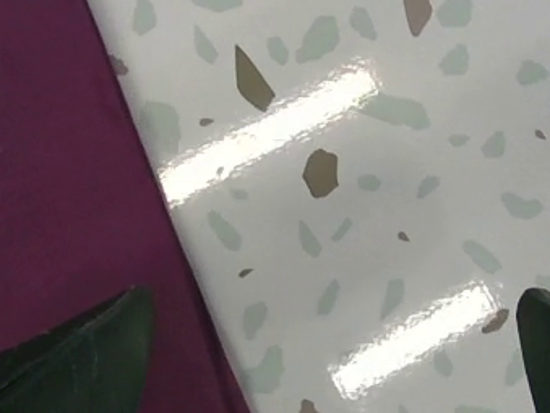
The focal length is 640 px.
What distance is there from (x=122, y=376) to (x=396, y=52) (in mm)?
176

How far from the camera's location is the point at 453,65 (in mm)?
257

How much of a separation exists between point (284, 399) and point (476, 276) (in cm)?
9.3

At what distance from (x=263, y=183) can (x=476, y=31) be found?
10.7 centimetres

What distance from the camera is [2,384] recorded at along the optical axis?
92 millimetres

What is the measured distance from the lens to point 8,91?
9.68 inches

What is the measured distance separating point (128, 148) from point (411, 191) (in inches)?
4.38

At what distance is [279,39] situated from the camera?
25.4cm

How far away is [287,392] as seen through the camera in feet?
0.829

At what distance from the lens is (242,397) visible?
0.816 feet

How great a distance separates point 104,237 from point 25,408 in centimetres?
15.8

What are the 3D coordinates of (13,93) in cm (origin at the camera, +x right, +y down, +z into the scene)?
(-9.5, -4.2, 24.6)

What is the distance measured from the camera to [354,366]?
254mm

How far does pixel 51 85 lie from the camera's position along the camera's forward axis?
0.809 ft

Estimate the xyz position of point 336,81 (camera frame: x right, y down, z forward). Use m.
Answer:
(0.025, -0.050, 0.255)

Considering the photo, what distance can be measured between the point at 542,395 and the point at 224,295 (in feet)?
0.479

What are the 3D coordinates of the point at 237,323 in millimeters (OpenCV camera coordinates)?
(-14, 46, 252)

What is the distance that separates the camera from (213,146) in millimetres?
252
